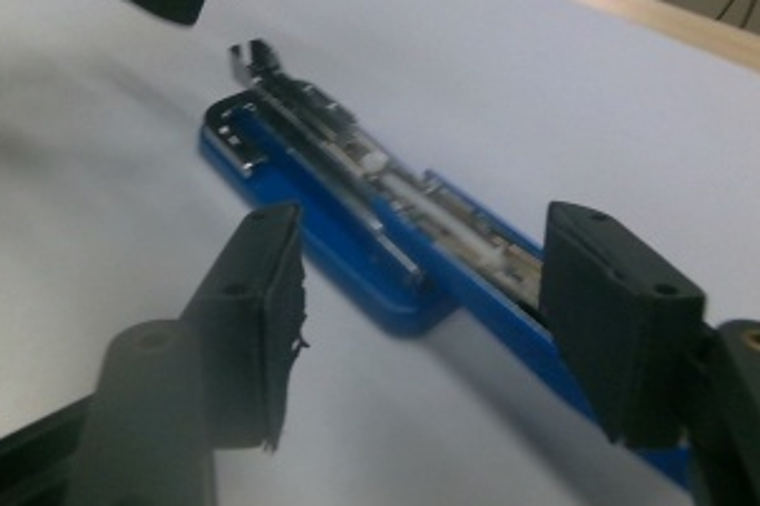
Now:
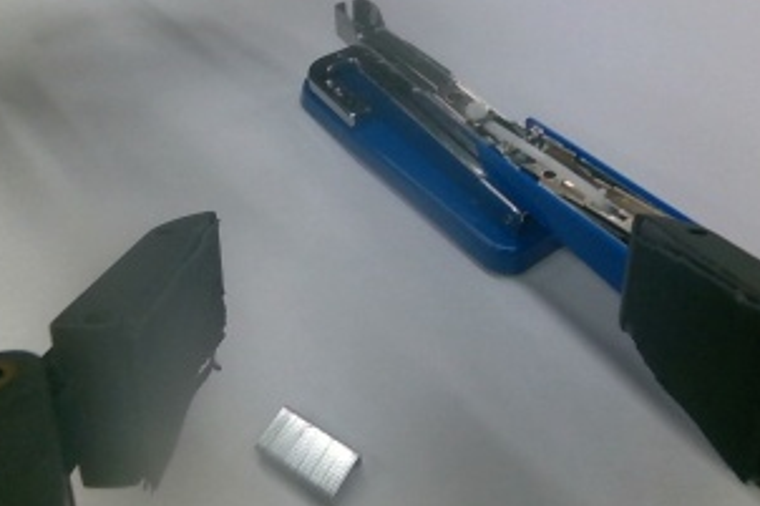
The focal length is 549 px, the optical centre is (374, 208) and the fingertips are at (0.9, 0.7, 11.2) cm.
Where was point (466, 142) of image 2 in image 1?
[364, 195]
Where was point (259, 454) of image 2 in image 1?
out of view
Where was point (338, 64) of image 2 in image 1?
[234, 110]
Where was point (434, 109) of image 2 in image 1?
[330, 160]
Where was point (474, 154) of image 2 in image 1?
[371, 209]
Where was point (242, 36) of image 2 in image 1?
[140, 80]
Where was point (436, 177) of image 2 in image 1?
[334, 232]
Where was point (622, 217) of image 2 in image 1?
[519, 278]
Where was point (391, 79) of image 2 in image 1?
[288, 127]
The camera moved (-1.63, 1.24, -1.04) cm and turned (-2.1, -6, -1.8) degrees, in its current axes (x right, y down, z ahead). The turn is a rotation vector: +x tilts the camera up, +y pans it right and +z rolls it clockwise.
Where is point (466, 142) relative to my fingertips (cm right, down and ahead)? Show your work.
Same point in image 1: (364, 195)
Lens distortion: small
Corrected for the turn = (364, 195) rotated by (2.1, 6, 1.8) degrees = (422, 175)
Disparity in x = 422 - 466 = -44 px
Pixels from centre = 422 - 374 = 48 px
Depth = (focal length * move right - pixels from centre * move ahead) / disparity = (549 * (-1.63) - 48 * (-1.04)) / (-44) = (-894.87 - (-49.92)) / (-44) = -844.95 / (-44) = 19.2 cm
Right of the camera = (x - centre x) * depth / focal length = (466 - 374) * 19.2 / 549 = 3.2 cm
Down from the camera = (y - centre y) * depth / focal length = (142 - 208) * 19.2 / 549 = -2.3 cm
Offset = (right, down, depth) - fingertips = (3.2, -2.3, 19.2) - (0.9, 0.7, 11.2) = (2.3, -3.0, 8.0) cm
Between the fingers? no
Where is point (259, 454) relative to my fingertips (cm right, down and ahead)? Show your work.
Same point in image 1: out of view, so can't triangulate
Depth: about 14.2 cm
Right of the camera = (x - centre x) * depth / focal length = (259 - 374) * 14.2 / 549 = -3.0 cm
Down from the camera = (y - centre y) * depth / focal length = (454 - 208) * 14.2 / 549 = 6.4 cm
Offset = (right, down, depth) - fingertips = (-3.0, 6.4, 14.2) - (0.9, 0.7, 11.2) = (-3.9, 5.7, 3.0) cm
Between the fingers? no
